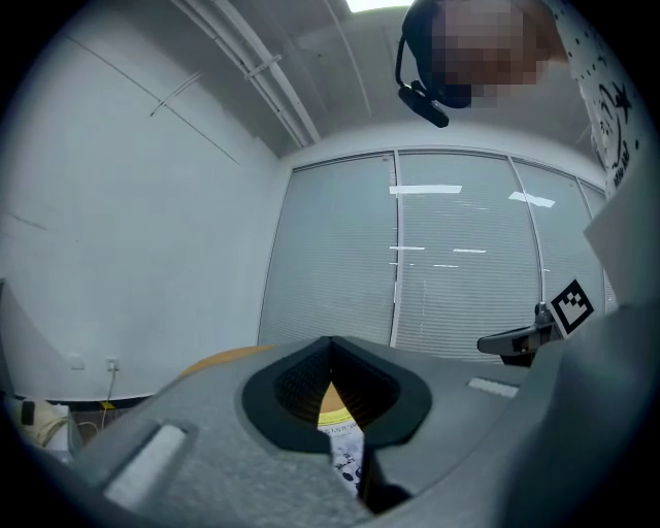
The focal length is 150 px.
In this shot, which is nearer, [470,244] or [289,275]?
[470,244]

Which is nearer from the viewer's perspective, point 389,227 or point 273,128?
point 389,227

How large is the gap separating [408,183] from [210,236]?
5.496 ft

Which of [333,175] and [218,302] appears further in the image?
[333,175]

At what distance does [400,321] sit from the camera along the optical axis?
0.900m

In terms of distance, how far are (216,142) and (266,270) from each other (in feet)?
4.262

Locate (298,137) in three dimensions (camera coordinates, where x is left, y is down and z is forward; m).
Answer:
(0.359, -1.502, 1.566)

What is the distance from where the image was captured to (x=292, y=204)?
4.941 ft

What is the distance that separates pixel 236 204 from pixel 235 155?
52.7 cm

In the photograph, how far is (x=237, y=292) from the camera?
1.316m

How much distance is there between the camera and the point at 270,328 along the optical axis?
48.68 inches

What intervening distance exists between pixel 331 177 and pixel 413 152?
2.677 feet

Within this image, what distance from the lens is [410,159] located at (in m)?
1.151

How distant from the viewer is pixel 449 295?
82.6 cm

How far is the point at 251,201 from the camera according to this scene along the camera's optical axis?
1.454 meters

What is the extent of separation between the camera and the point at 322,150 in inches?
61.67

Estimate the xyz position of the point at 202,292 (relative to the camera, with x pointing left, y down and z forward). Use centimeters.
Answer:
(99.1, 23.9, 102.4)
